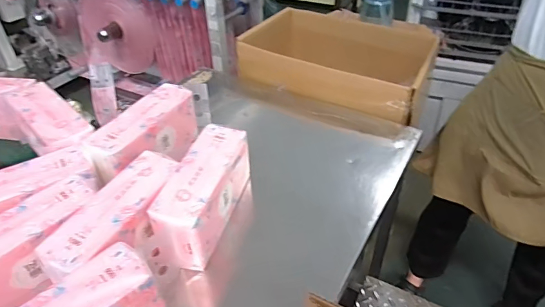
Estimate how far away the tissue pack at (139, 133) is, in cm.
84.7
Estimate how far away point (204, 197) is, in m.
0.690
